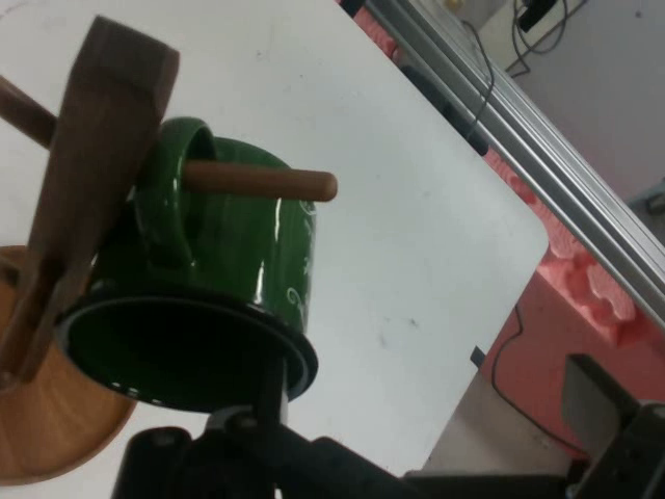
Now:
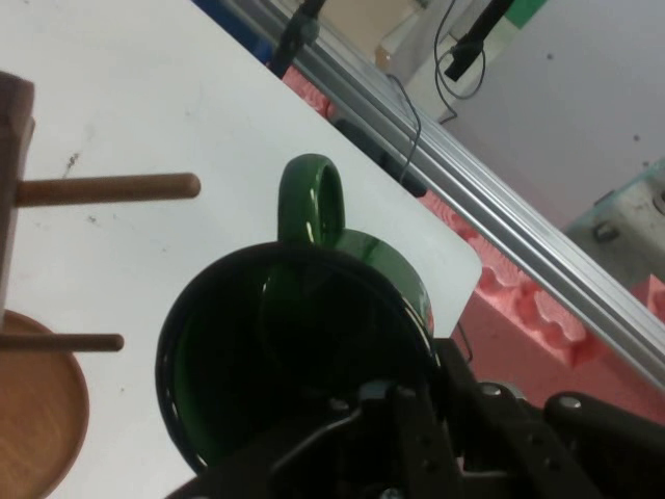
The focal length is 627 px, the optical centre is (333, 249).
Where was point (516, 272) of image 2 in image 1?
[571, 243]
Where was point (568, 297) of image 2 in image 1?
[627, 276]
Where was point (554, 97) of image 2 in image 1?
[638, 60]
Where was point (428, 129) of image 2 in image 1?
[500, 84]
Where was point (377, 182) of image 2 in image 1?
[445, 139]
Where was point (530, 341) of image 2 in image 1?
[577, 316]
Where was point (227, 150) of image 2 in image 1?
[292, 92]
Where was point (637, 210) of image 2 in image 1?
out of view
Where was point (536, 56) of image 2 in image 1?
[625, 13]
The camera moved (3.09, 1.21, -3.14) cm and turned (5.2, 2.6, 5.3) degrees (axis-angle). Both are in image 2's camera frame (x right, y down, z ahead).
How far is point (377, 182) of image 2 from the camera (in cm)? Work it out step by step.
Match in image 1: (445, 139)
Lens distortion: small
With the camera's turn undone = (445, 139) rotated by (-5.2, -2.6, -5.3) degrees = (407, 189)
Parallax in x = 407 - 377 = 30 px
Pixels from centre = 407 - 333 = 74 px
Depth = (focal length * move right - pixels from centre * move ahead) / parallax = (627 * 3.09 - 74 * (-3.14)) / 30 = (1937.43 - (-232.36)) / 30 = 2169.79 / 30 = 72.3 cm
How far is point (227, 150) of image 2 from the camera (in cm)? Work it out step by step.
Match in image 1: (292, 92)
Lens distortion: small
With the camera's turn undone = (292, 92) rotated by (-5.2, -2.6, -5.3) degrees = (253, 156)
Parallax in x = 253 - 227 = 26 px
Pixels from centre = 253 - 333 = -80 px
Depth = (focal length * move right - pixels from centre * move ahead) / parallax = (627 * 3.09 - (-80) * (-3.14)) / 26 = (1937.43 - 251.2) / 26 = 1686.23 / 26 = 64.9 cm
